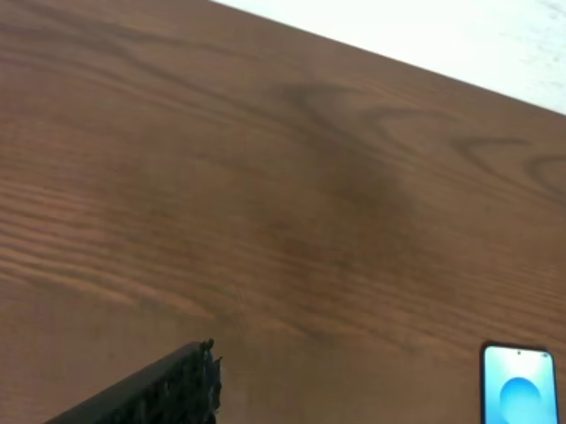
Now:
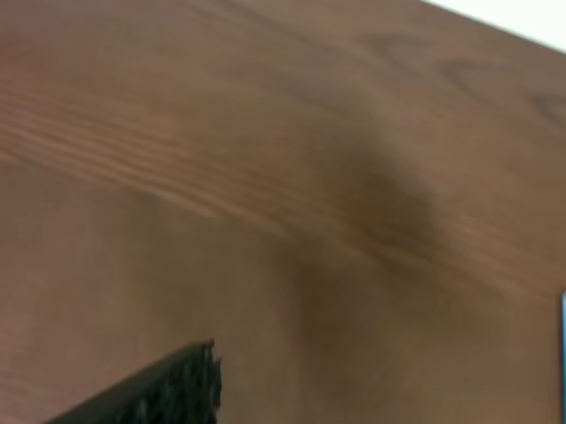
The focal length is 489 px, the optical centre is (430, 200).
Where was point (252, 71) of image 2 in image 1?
[164, 136]
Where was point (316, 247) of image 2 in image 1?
[235, 323]
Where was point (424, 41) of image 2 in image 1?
[346, 89]
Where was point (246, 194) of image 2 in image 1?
[160, 272]
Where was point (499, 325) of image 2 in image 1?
[420, 384]
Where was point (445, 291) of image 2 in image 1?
[367, 355]
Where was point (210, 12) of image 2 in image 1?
[117, 73]
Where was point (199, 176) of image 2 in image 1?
[109, 257]
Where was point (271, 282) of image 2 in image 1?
hidden
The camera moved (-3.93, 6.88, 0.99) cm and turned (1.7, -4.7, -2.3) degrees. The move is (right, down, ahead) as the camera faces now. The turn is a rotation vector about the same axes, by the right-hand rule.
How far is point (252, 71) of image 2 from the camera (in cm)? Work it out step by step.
In image 1: (164, 136)
Lens distortion: small
With the camera's turn undone = (164, 136) rotated by (-1.7, 4.7, 2.3) degrees = (217, 144)
Shift in y = 144 - 71 = 73 px
Pixels from centre = 144 - 200 = -56 px
Depth = (focal length · move down - pixels from centre · move ahead) / shift = (489 · 6.88 - (-56) · 0.99) / 73 = (3364.32 - (-55.44)) / 73 = 3419.76 / 73 = 46.8 cm
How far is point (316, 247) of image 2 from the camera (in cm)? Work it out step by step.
In image 1: (235, 323)
Lens distortion: small
With the camera's turn undone = (235, 323) rotated by (-1.7, 4.7, 2.3) degrees = (274, 328)
Shift in y = 328 - 247 = 81 px
Pixels from centre = 328 - 200 = 128 px
Depth = (focal length · move down - pixels from centre · move ahead) / shift = (489 · 6.88 - 128 · 0.99) / 81 = (3364.32 - 126.72) / 81 = 3237.6 / 81 = 40.0 cm
